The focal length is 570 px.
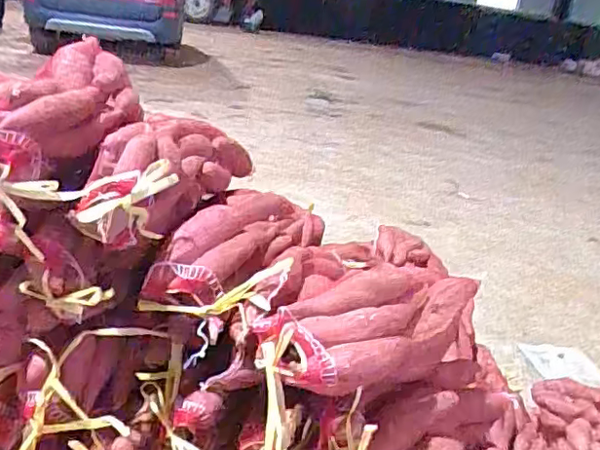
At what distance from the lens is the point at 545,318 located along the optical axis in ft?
6.448

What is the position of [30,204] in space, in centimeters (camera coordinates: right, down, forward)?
(-31.4, -2.4, 66.9)

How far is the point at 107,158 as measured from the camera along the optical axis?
27.71 inches

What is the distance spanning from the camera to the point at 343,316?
0.611 metres

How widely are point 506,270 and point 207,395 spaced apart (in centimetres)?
172.0

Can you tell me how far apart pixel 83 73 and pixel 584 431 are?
101.5 centimetres

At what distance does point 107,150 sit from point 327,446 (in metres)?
0.433

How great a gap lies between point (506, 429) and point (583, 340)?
102.3 centimetres

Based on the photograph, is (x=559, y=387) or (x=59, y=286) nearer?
(x=59, y=286)

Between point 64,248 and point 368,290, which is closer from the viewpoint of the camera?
point 368,290

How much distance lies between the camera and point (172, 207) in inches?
29.51

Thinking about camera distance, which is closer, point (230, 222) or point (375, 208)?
point (230, 222)

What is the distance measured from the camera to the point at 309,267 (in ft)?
2.794

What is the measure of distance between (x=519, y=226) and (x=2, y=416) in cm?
246.4

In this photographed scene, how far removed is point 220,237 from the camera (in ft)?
2.407

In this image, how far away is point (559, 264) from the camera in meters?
2.409

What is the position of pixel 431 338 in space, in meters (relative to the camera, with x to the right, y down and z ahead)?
(0.157, 0.136, 0.685)

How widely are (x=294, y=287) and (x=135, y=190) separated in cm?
23.4

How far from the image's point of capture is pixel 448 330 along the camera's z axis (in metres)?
0.712

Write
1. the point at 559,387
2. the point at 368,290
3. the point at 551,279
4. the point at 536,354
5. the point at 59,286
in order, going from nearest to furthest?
the point at 368,290 < the point at 59,286 < the point at 559,387 < the point at 536,354 < the point at 551,279

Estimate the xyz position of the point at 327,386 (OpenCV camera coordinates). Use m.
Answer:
(0.028, 0.162, 0.575)

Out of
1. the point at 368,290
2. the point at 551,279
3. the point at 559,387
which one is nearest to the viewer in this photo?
the point at 368,290

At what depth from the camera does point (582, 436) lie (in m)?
1.005
